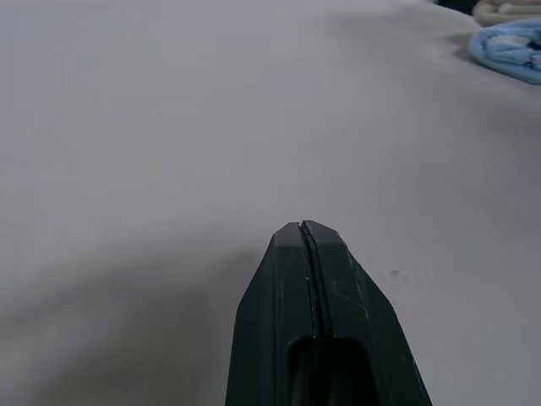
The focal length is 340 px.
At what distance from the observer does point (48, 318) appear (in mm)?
104

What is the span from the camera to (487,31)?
1.078 feet

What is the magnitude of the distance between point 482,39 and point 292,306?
392 mm

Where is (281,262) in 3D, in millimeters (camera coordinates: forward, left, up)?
(72, -2, -12)

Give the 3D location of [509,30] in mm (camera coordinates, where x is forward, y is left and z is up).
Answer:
(320, -232, 170)

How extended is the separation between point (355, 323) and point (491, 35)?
0.387m

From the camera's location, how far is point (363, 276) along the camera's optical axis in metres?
0.069

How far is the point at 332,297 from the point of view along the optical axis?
0.208 feet

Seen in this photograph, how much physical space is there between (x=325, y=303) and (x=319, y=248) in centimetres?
1.4

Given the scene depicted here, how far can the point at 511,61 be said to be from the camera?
1.063ft

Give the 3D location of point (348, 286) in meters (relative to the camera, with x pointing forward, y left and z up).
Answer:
(0.066, -0.015, -0.016)

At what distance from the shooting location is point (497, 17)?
0.375 m

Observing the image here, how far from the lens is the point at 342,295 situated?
0.210 feet

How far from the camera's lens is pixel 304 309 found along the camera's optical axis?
2.44 inches

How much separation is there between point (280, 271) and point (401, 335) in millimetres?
26

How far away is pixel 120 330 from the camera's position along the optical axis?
10.2 centimetres

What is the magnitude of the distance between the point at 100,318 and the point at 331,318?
8.1cm
